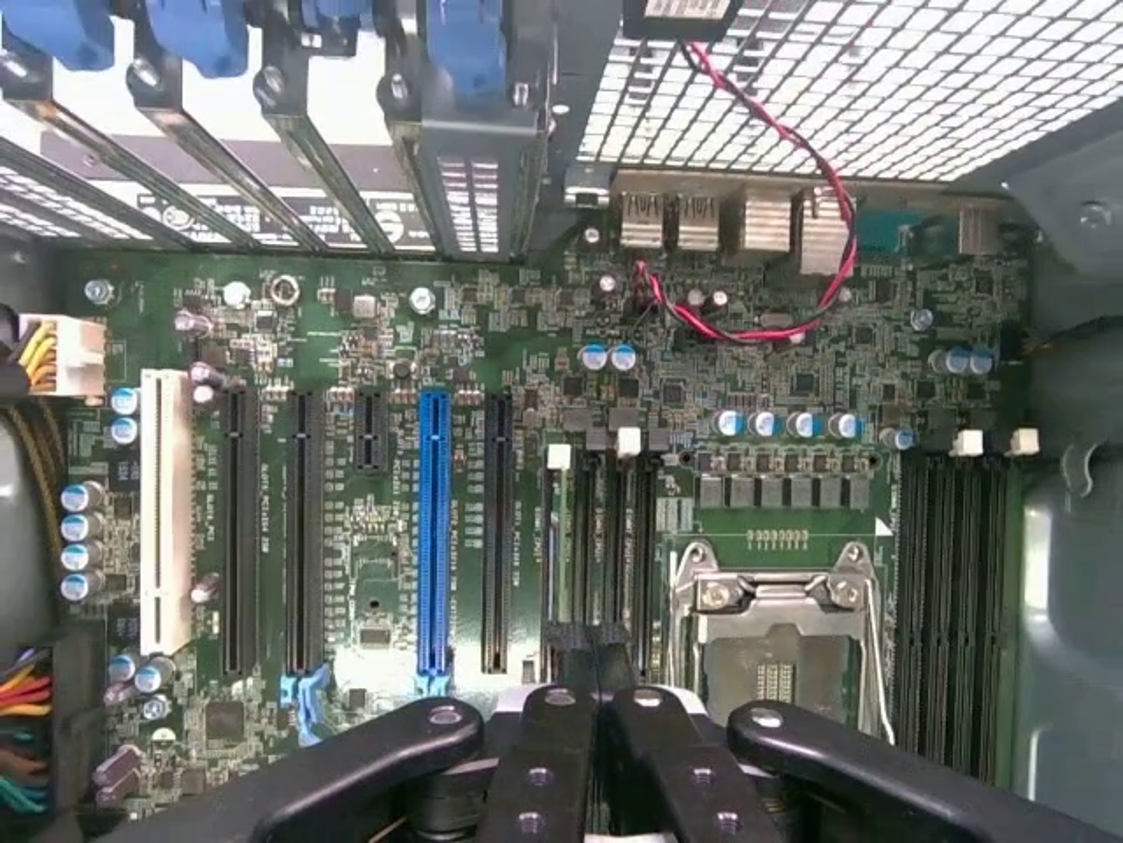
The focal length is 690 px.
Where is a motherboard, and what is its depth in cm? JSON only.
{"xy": [414, 469], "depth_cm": 22.5}
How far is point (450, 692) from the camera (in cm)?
22.8
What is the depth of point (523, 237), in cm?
19.7
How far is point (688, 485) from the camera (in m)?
0.233
